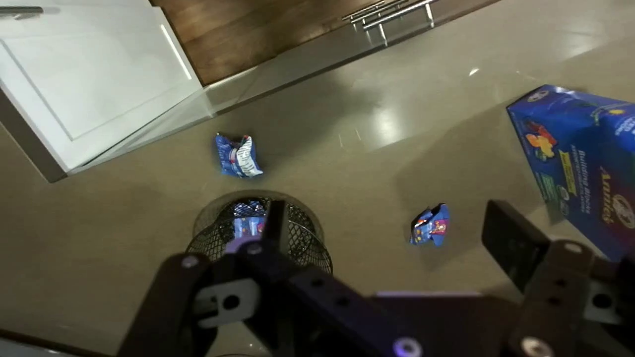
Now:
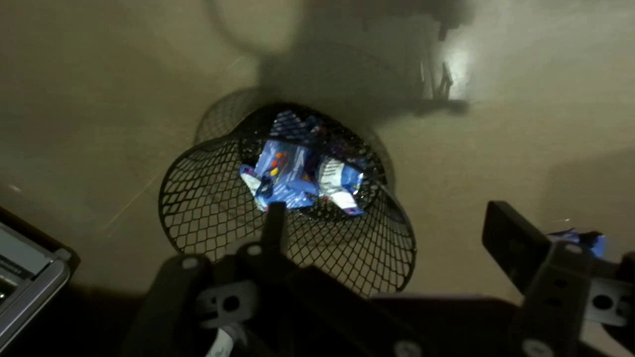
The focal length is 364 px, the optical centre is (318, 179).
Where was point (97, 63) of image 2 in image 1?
[126, 215]
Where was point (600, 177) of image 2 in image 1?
[420, 174]
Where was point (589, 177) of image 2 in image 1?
[415, 176]
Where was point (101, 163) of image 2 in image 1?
[140, 277]
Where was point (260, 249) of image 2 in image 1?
on the gripper
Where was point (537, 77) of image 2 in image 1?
[357, 139]
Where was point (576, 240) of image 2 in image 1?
[433, 212]
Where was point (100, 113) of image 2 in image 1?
[133, 244]
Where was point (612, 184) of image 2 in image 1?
[428, 175]
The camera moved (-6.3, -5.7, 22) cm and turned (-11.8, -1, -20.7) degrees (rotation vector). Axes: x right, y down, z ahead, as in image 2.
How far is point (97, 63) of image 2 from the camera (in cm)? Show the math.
In image 1: (126, 215)
Lens distortion: small
Corrected for the turn = (126, 215) rotated by (11.8, 1, 20.7) degrees = (143, 71)
Shift in x = 143 - 97 = 46 px
Pixels from centre = 143 - 318 = -175 px
Depth = (focal length * move right - pixels from centre * move ahead) / shift = (364 * (-6.3) - (-175) * 22) / 46 = (-2293.2 - (-3850)) / 46 = 1556.8 / 46 = 33.8 cm
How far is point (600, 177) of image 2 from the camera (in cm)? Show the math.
In image 1: (420, 174)
Lens distortion: small
Corrected for the turn = (420, 174) rotated by (11.8, 1, 20.7) degrees = (437, 138)
Shift in x = 437 - 600 = -163 px
Pixels from centre = 437 - 318 = 119 px
Depth = (focal length * move right - pixels from centre * move ahead) / shift = (364 * (-6.3) - 119 * 22) / (-163) = (-2293.2 - 2618) / (-163) = -4911.2 / (-163) = 30.1 cm
